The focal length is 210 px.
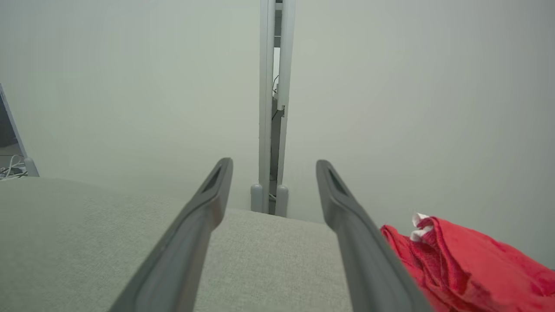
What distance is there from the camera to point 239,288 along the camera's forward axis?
236 mm

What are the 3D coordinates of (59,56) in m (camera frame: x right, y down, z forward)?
(-0.729, -0.383, 0.661)

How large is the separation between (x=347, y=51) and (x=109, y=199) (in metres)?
0.621

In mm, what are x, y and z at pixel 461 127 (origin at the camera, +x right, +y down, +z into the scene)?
(488, -115, 544)

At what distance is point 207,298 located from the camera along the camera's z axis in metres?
0.223

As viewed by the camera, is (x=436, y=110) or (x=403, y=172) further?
(x=403, y=172)

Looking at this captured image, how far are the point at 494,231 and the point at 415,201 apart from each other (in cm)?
28.3

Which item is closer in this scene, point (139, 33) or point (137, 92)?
point (139, 33)

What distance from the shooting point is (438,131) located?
559 millimetres

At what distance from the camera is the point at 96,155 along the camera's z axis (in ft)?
2.643

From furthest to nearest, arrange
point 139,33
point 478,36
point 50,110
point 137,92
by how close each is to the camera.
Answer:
1. point 50,110
2. point 137,92
3. point 139,33
4. point 478,36

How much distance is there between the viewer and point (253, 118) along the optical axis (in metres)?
0.632

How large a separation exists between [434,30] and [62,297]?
79.2cm

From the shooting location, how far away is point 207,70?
597 mm

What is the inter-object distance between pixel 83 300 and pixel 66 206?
24.3 cm

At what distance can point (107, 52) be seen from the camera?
0.627 m

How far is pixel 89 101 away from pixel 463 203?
1.276 metres

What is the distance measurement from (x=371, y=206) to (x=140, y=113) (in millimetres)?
826

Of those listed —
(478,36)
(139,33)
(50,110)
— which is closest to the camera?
(478,36)

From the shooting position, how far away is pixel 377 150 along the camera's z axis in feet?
2.007

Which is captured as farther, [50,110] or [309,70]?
[50,110]

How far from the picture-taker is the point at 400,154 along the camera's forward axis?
604 mm

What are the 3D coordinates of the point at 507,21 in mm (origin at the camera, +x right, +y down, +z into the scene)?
(513, -334, 433)
